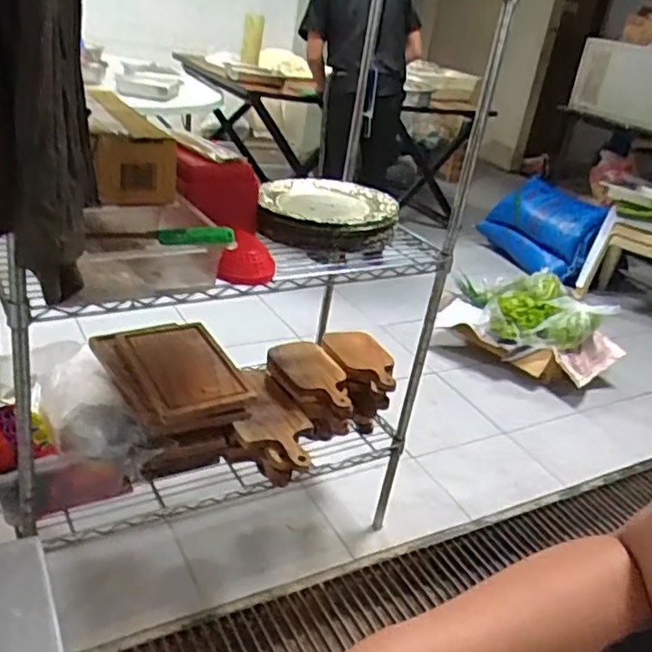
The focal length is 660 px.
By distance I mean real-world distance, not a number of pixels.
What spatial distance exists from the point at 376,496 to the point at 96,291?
4.127ft

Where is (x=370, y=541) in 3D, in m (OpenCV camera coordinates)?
(0.126, 0.611, 1.897)

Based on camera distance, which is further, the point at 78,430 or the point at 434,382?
the point at 434,382

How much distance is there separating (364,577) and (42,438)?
0.923m

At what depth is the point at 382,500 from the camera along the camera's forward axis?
205.0 cm

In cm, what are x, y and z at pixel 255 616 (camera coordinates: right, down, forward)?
(-17.2, 71.1, 164.9)

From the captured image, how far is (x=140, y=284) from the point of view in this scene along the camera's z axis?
3.622ft

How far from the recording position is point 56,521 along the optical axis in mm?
1362

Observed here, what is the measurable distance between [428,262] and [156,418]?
0.697 metres

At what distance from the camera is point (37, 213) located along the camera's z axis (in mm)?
821

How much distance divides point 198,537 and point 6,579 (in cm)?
132.7

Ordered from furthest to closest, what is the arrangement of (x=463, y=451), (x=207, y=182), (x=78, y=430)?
(x=463, y=451) → (x=207, y=182) → (x=78, y=430)

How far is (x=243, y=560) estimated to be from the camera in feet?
5.817

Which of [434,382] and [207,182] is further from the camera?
[434,382]

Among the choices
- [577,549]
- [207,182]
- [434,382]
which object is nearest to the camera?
[577,549]

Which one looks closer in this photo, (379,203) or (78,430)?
(78,430)

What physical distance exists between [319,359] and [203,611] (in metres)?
0.662

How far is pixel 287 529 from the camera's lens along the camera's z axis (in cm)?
187.6

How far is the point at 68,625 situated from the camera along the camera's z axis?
145.8 centimetres

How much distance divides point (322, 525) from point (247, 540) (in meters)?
0.223

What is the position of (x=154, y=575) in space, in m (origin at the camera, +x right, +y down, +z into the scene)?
(-0.424, 0.616, 1.664)

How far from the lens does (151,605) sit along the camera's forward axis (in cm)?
159.0

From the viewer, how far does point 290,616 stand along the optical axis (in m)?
1.690
